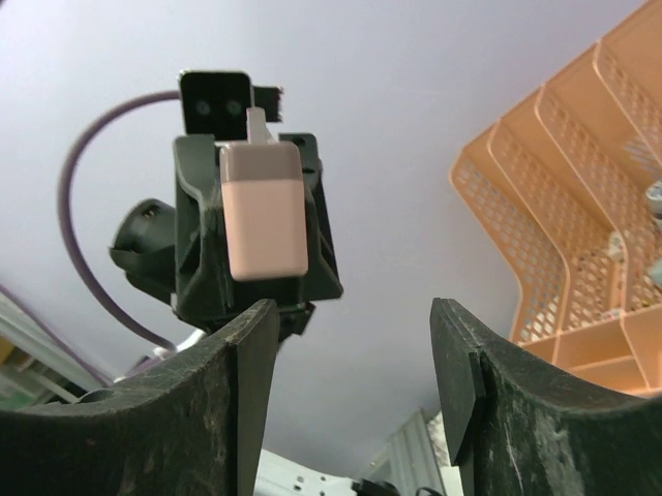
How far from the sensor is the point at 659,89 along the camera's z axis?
0.49 metres

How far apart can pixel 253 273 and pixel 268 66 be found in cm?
60.8

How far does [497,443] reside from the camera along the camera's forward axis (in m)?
0.07

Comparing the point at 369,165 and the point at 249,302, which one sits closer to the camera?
the point at 249,302

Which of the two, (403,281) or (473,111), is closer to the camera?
(473,111)

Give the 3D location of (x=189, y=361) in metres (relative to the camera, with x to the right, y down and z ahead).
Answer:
(-0.028, 0.023, 0.094)

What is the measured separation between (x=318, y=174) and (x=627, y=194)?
504 mm

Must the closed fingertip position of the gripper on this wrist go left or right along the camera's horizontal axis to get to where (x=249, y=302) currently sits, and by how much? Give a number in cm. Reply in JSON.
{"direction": "left", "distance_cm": 4.5}

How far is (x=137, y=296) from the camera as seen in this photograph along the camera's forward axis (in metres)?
0.77

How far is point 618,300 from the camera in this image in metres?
0.57

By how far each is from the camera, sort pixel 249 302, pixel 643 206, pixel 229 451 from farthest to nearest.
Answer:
pixel 643 206 > pixel 249 302 > pixel 229 451

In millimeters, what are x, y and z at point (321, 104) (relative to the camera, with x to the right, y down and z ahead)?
(-13, -218, 688)

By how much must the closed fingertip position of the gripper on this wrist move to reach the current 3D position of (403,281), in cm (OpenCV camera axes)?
(11.5, 3.7, 59.8)

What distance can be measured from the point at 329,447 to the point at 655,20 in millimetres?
808

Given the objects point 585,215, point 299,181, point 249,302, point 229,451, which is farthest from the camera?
point 585,215

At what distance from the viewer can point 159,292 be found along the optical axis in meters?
0.34

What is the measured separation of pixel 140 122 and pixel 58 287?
0.31m

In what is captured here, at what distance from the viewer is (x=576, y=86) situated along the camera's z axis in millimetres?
539

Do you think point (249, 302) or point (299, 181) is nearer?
point (299, 181)

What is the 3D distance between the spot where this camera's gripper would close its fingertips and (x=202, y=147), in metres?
0.14

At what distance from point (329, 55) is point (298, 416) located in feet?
2.01

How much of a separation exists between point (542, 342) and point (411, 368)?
306 mm

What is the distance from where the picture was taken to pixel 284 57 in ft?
2.21

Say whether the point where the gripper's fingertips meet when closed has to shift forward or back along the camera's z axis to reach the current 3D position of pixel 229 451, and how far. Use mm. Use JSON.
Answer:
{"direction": "back", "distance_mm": 54}

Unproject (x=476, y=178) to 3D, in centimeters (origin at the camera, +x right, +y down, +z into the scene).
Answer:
(22.4, -10.8, 67.2)

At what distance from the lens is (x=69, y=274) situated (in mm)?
769

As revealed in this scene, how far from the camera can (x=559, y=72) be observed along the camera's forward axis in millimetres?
541
